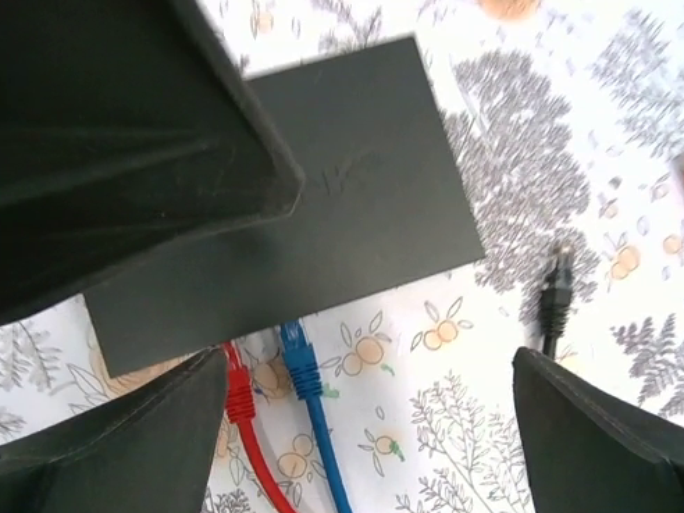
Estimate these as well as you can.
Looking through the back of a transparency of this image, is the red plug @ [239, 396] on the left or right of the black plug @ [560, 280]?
right
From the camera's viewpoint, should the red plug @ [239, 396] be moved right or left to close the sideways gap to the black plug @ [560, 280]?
right
